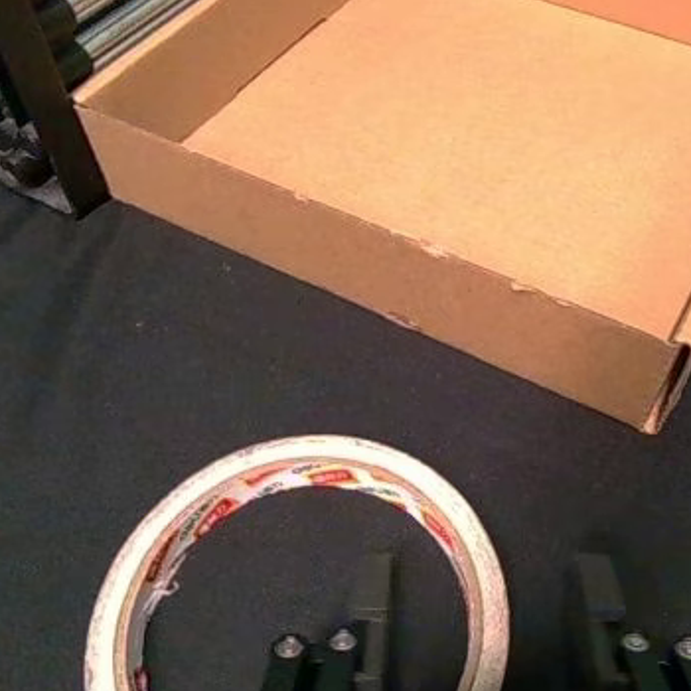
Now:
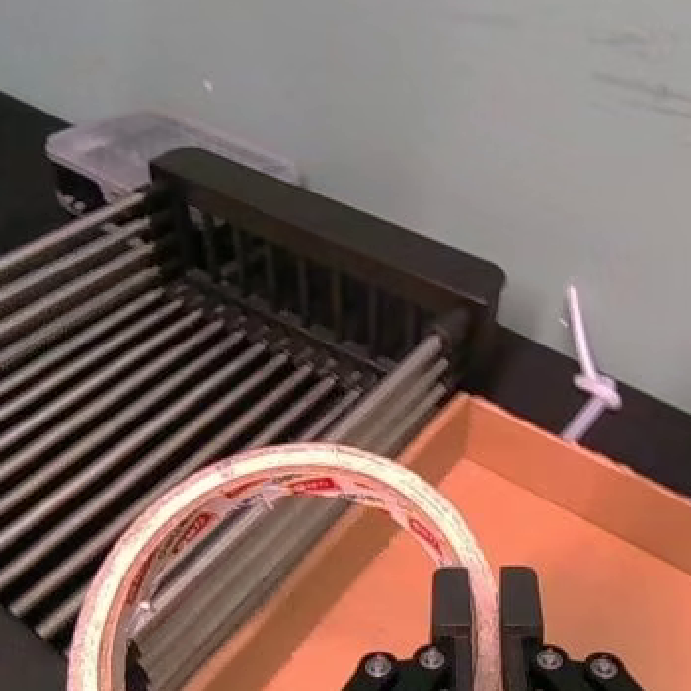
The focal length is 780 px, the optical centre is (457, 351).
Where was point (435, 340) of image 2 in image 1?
out of view
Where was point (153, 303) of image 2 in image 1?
out of view
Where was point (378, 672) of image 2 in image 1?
on the gripper
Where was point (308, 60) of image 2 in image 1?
out of view
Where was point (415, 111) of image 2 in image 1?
out of view
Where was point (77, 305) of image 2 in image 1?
out of view
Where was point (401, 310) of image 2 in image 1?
out of view
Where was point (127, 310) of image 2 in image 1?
out of view
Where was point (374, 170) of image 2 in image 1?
out of view
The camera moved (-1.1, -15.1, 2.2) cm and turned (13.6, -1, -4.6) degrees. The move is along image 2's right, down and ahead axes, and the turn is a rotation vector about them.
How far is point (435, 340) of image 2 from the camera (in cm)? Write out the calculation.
Same point in image 1: out of view, so can't triangulate
Depth by eye ≈ 33.2 cm
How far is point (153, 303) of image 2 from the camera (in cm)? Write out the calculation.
Same point in image 1: out of view, so can't triangulate
Depth by eye ≈ 44.7 cm
